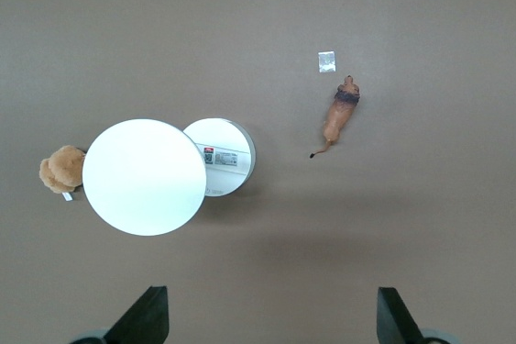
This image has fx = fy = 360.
What's the left-right and up-down distance between where the gripper is pointing and the white two-disc stand at pixel x=145, y=176? Report lengths in inches. 5.4in left, 1.2in up
How far does the arm still need to advance before the fingertips are even with the white two-disc stand at pixel x=145, y=176? Report lengths in inches. approximately 7.2in
